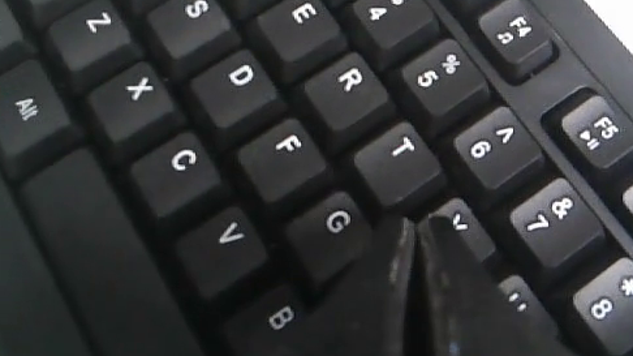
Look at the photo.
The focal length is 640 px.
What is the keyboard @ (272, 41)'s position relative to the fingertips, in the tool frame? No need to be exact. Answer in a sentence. To touch the keyboard, the robot must shift its gripper 30 mm left, 40 mm up and 36 mm forward.
